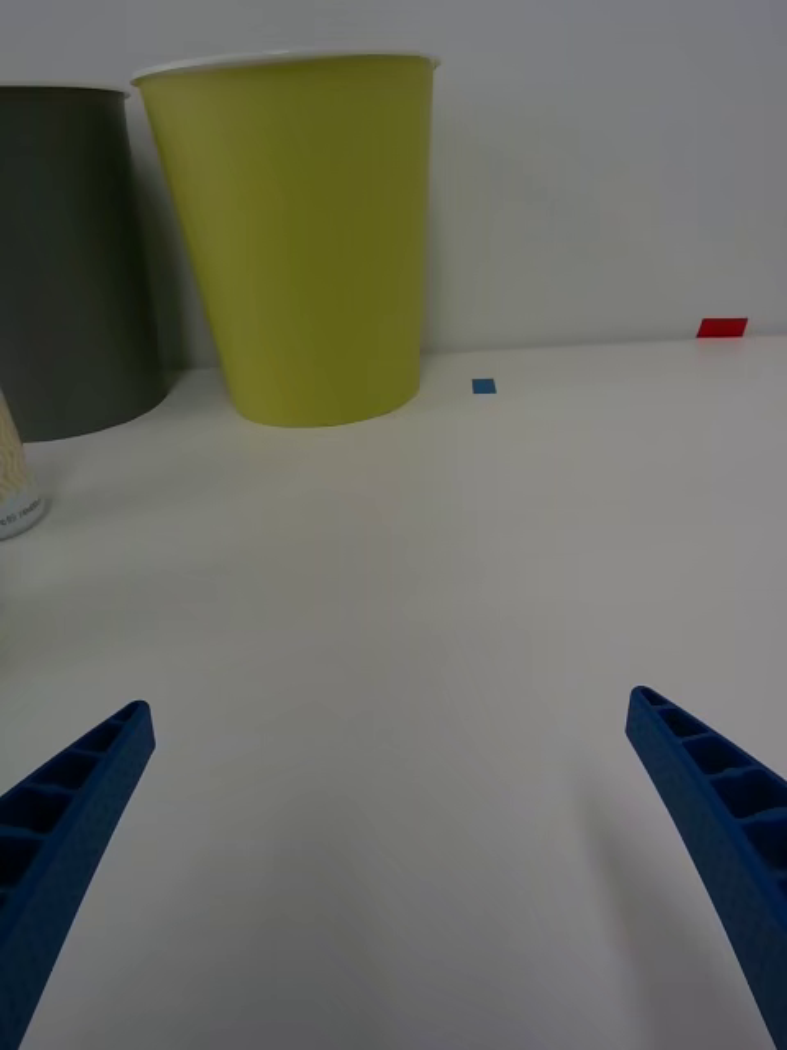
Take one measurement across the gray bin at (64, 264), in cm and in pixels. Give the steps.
True size ≈ 23.6 cm
Opposite edges: (81, 89), (81, 433)
Apparent size = 433 − 89 = 344 px
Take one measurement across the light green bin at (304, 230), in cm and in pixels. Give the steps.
True size ≈ 23.1 cm
Opposite edges: (280, 425), (285, 54)
Apparent size = √((285 − 280)² + (425 − 54)²) = 371 px
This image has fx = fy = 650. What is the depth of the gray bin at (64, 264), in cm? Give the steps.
Distance from the camera = focal length × true size / apparent size = 650 × 23.6 / 344 = 44.6 cm
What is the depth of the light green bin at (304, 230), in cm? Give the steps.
Distance from the camera = focal length × true size / apparent size = 650 × 23.1 / 371 = 40.5 cm
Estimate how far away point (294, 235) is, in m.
0.411
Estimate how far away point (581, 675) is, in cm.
25.2
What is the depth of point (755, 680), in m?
0.243
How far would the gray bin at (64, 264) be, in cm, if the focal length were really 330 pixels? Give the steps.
Distance from the camera = focal length × true size / apparent size = 330 × 23.6 / 344 = 22.6 cm
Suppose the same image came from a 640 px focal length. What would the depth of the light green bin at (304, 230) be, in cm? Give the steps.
Distance from the camera = focal length × true size / apparent size = 640 × 23.1 / 371 = 39.8 cm
